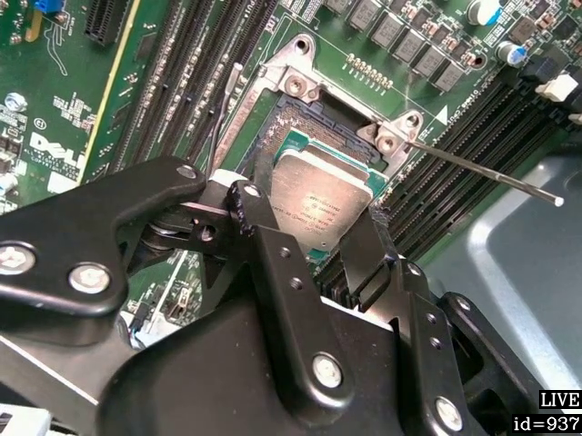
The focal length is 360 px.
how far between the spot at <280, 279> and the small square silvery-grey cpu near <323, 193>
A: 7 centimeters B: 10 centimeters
A
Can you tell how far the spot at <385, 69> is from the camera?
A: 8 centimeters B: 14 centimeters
B
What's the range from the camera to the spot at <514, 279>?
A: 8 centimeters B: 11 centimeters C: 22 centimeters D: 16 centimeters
D
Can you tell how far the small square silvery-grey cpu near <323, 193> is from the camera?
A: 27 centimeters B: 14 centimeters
B
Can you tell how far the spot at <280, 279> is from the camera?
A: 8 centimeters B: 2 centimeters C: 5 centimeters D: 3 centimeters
A
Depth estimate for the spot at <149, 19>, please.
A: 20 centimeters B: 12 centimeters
B
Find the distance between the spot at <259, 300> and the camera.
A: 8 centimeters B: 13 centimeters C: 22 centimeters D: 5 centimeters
A
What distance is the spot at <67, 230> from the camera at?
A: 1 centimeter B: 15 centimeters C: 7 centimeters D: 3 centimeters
C
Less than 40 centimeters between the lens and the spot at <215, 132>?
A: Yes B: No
A
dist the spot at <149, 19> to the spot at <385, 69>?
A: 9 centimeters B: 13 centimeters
A
